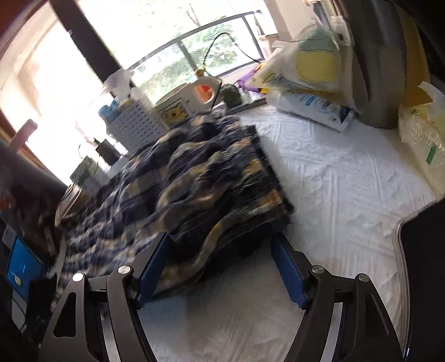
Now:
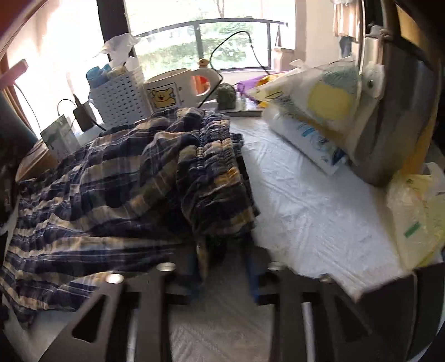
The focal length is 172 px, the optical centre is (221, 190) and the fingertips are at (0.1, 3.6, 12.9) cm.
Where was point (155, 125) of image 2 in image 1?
[173, 135]
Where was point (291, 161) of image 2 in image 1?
[304, 130]
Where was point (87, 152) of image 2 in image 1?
[120, 177]
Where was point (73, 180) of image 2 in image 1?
[112, 203]
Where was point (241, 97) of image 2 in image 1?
[244, 91]
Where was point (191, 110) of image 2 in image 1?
[204, 119]
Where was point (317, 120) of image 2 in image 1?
[314, 87]
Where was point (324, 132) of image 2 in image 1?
[324, 96]
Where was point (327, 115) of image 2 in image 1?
[320, 80]
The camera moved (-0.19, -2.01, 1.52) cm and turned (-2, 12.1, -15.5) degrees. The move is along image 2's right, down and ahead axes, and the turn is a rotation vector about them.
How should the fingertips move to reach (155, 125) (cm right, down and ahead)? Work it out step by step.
In image 1: (173, 135)
Lens distortion: too large to triangulate
Depth ≈ 13.8 cm
Right of the camera ≈ -5.9 cm
Down from the camera ≈ -5.8 cm
From the fingertips = (right, down, depth) − fingertips = (-5.9, -5.8, 13.8) − (0.1, 3.6, 12.9) = (-6.0, -9.4, 0.9) cm
Between the fingers? no
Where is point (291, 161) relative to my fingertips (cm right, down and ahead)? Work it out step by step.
In image 1: (304, 130)
Lens distortion: too large to triangulate
Depth ≈ 17.7 cm
Right of the camera ≈ 7.8 cm
Down from the camera ≈ -3.3 cm
From the fingertips = (right, down, depth) − fingertips = (7.8, -3.3, 17.7) − (0.1, 3.6, 12.9) = (7.7, -6.9, 4.8) cm
Between the fingers? no
